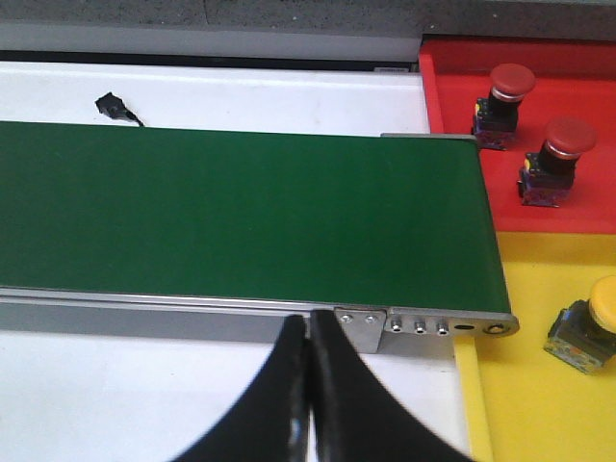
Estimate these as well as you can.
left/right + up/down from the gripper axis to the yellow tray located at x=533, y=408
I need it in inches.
Right by 5.9 inches / down by 6.4 inches
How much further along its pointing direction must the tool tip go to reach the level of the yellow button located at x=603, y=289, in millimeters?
161 millimeters
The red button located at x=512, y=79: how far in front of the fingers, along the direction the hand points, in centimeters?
32.9 centimeters
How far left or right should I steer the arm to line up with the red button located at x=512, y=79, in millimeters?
Right by 172 millimeters
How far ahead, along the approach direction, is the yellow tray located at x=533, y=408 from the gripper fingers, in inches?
6.3 inches
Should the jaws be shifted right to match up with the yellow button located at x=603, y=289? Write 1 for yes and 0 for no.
1
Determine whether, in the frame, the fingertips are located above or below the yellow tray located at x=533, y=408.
Above
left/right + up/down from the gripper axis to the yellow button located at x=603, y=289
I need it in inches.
Right by 7.0 inches / down by 2.8 inches
